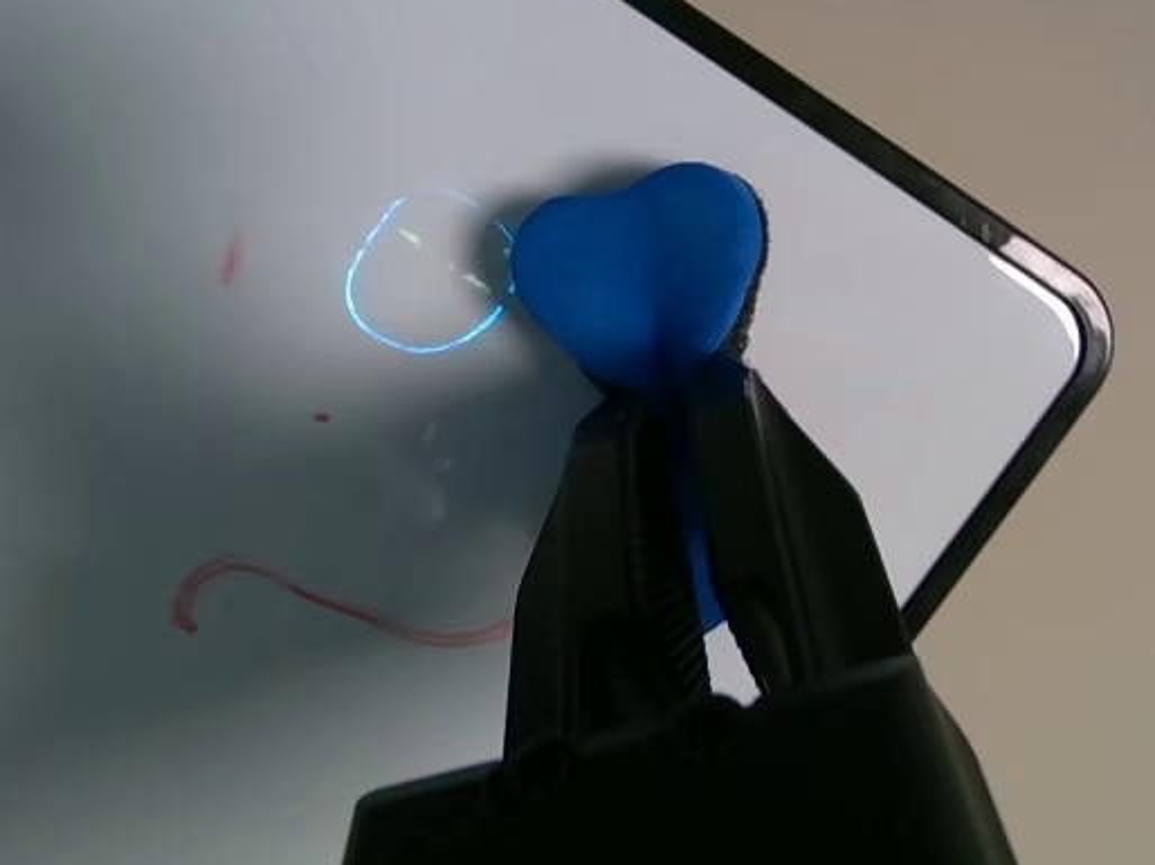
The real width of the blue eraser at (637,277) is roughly 3.7 cm.
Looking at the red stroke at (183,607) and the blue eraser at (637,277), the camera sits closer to the blue eraser.
